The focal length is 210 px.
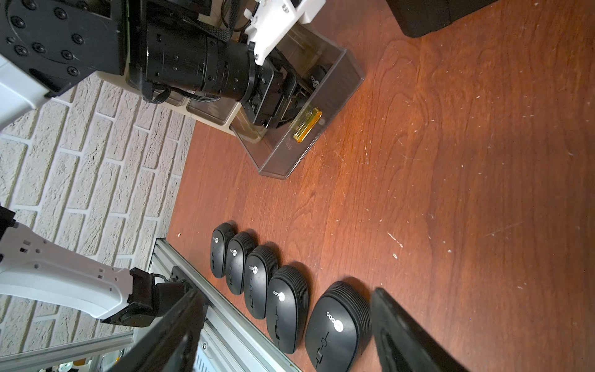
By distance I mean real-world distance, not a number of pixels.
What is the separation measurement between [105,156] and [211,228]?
0.402 meters

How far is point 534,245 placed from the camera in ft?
0.512

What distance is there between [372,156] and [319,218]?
4.07 inches

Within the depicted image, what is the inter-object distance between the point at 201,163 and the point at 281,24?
46.9 centimetres

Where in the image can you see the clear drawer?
[286, 154]

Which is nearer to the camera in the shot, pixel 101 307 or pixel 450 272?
pixel 450 272

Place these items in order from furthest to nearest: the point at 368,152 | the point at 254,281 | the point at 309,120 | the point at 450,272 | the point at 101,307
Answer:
the point at 101,307
the point at 254,281
the point at 309,120
the point at 368,152
the point at 450,272

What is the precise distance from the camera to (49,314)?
54.9 cm

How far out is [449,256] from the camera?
0.187 m

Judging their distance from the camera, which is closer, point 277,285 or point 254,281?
point 277,285

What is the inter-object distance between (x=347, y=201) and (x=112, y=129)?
0.691 meters

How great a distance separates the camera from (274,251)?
326 millimetres

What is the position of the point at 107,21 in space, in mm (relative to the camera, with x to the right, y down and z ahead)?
(-130, -108, 149)

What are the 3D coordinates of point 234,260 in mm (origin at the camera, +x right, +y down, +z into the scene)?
(-91, 122, 352)

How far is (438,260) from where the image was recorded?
19.2 centimetres

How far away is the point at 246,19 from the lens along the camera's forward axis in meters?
0.214

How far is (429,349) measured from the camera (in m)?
0.062

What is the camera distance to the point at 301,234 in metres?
0.302

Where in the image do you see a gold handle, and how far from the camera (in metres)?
(308, 126), 0.291 metres
